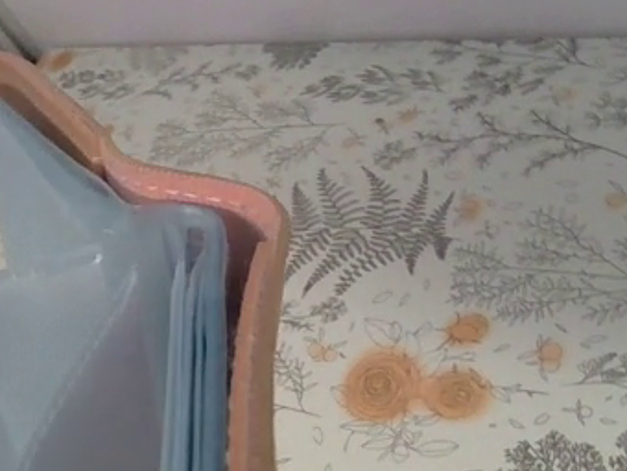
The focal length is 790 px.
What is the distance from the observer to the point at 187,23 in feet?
2.25

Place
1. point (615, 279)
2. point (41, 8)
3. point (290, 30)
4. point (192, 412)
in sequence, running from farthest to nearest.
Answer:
point (41, 8)
point (290, 30)
point (615, 279)
point (192, 412)

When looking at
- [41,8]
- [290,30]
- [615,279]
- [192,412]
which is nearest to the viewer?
[192,412]

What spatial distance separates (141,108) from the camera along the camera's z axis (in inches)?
26.49

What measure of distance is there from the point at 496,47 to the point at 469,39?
0.073 feet

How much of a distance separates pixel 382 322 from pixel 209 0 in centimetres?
32.7

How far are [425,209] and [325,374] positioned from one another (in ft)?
0.40

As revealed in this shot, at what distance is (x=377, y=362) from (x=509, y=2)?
0.843 feet

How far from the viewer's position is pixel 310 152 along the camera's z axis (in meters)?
0.57

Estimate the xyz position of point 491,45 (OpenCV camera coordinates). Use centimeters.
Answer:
(11.6, -12.6, 56.6)

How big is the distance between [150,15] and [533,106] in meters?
0.34

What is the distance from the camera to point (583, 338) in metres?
0.42

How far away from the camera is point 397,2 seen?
0.59 metres

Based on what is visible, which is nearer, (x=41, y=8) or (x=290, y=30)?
(x=290, y=30)

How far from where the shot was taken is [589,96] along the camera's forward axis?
1.678 feet

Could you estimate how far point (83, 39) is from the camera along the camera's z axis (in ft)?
2.50

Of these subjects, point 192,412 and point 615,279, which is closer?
point 192,412

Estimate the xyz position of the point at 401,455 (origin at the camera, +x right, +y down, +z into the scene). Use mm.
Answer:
(44, 114, 413)

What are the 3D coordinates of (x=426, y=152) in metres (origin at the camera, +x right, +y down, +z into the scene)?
(0.070, -0.052, 0.530)

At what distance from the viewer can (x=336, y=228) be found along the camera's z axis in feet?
1.70

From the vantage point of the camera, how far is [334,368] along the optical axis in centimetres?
45.7

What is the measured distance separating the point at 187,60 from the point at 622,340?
1.409ft
